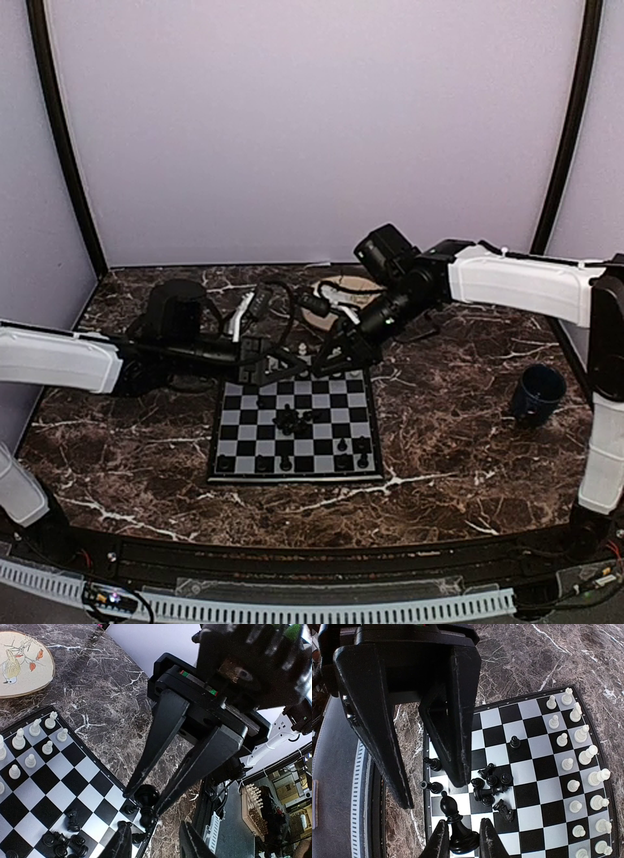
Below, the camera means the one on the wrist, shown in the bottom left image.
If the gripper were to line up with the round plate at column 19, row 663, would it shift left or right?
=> left
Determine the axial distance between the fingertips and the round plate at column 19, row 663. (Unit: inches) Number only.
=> 8.2
